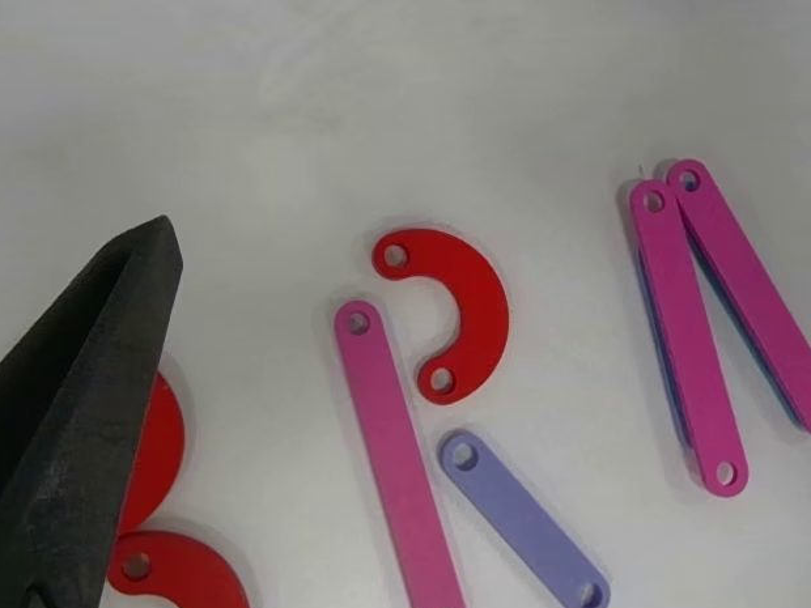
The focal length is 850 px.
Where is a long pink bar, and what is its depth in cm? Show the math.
Position in the image: (661, 238)
Edge pixels: (644, 180), (727, 495)
Apparent size = sqrt((727 - 644)^2 + (495 - 180)^2) = 326 px
Actual size ≈ 13.0 cm
Depth = focal length * actual size / apparent size = 850 * 13.0 / 326 = 33.9 cm
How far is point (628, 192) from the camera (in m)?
0.356
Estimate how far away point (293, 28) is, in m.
0.335
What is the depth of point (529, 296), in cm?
33.8
